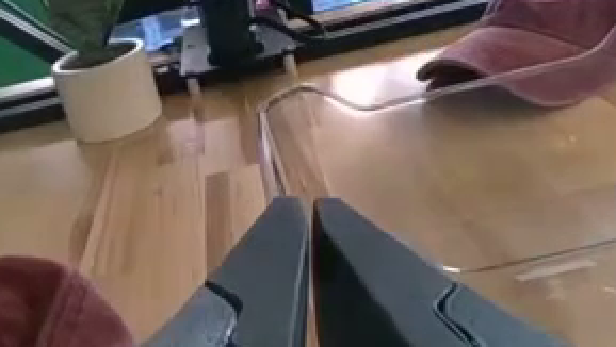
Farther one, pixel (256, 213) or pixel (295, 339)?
pixel (256, 213)
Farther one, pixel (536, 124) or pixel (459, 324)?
pixel (536, 124)
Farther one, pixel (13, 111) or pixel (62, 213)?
pixel (13, 111)
